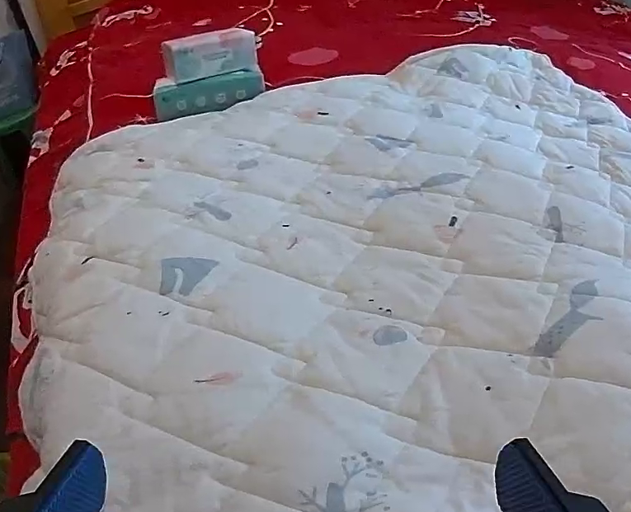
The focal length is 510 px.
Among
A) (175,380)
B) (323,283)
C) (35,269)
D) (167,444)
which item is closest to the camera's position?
(167,444)

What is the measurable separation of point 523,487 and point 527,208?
14.98 inches

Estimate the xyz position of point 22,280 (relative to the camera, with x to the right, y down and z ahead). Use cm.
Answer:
(-36.0, 2.4, 55.2)

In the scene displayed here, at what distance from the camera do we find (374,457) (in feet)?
0.824

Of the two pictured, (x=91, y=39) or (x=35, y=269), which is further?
(x=91, y=39)

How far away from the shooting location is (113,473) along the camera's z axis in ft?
0.816

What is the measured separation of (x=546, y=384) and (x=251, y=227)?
0.874 ft

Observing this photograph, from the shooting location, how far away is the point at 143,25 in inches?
47.77

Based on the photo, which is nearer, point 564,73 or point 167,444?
point 167,444

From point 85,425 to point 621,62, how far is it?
42.48 inches

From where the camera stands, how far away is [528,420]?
0.849ft

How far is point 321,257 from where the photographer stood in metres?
0.400

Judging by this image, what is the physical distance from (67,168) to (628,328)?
644mm

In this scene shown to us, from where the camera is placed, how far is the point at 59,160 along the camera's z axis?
76.0 centimetres

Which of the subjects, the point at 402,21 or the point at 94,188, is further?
the point at 402,21

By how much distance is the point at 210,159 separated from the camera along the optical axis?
1.749 feet

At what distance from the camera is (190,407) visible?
0.910ft

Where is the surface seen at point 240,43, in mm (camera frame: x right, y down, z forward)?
(-101, -299, 661)

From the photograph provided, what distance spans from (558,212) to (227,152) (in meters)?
0.345

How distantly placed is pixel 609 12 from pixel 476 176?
3.755 feet

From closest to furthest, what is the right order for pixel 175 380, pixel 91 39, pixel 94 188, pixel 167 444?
pixel 167 444, pixel 175 380, pixel 94 188, pixel 91 39

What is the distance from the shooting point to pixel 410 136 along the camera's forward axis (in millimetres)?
552

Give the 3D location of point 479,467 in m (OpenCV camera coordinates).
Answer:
(0.089, 0.111, 0.245)
